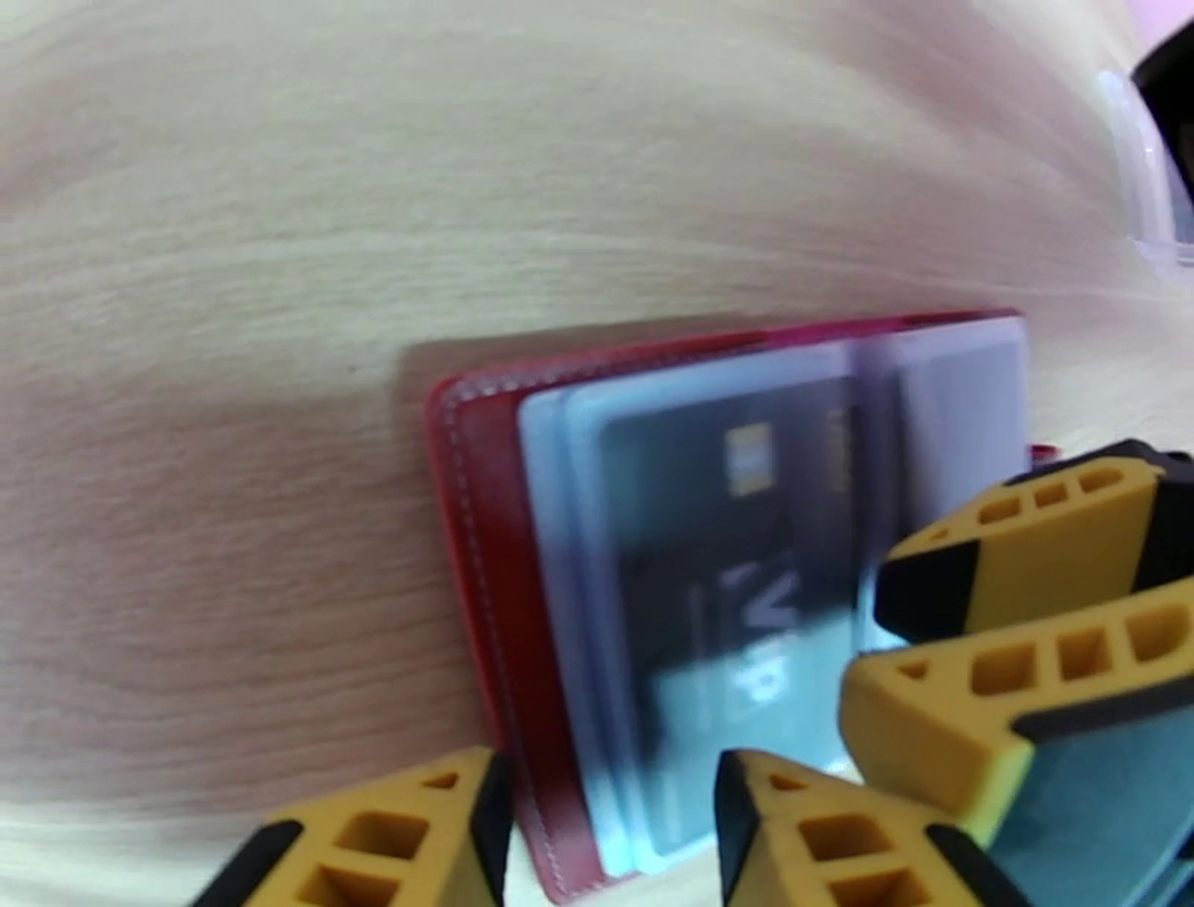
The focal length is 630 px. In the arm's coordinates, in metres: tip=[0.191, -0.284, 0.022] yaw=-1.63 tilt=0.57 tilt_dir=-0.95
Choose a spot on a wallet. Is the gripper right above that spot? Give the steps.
Wallet: pixel (673, 515)
Spot straight below the gripper: (597, 754)
Error right in the image: about 0.012 m
Error up in the image: about 0.040 m
Image right, in the arm's axes = (cos(yaw), sin(yaw)) = (cos(-1.63), sin(-1.63)) = (-0.059, -0.998)
Image up, in the arm's axes = (-sin(yaw), cos(yaw)) = (0.998, -0.059)
Move = error right * image right + error up * image up = 0.012 * (-0.059, -0.998) + 0.040 * (0.998, -0.059) = (0.039, -0.014) m
New position = tip + move = (0.191, -0.284) + (0.039, -0.014) = (0.230, -0.298) m
Distance to move = sqrt(0.039^2 + (-0.014)^2) = 0.041 m
Lined up (within 0.02 m)? 0.041 >= 0.02, so no
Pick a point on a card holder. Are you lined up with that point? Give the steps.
Card holder: pixel (532, 660)
Spot straight below the gripper: (597, 754)
Error right in the image: about -0.010 m
Error up in the image: about 0.019 m
Image right, in the arm's axes = (cos(yaw), sin(yaw)) = (cos(-1.63), sin(-1.63)) = (-0.059, -0.998)
Image up, in the arm's axes = (-sin(yaw), cos(yaw)) = (0.998, -0.059)
Move = error right * image right + error up * image up = -0.010 * (-0.059, -0.998) + 0.019 * (0.998, -0.059) = (0.020, 0.009) m
New position = tip + move = (0.191, -0.284) + (0.020, 0.009) = (0.211, -0.275) m
Distance to move = sqrt(0.020^2 + 0.009^2) = 0.022 m
Lined up (within 0.02 m)? 0.022 >= 0.02, so no
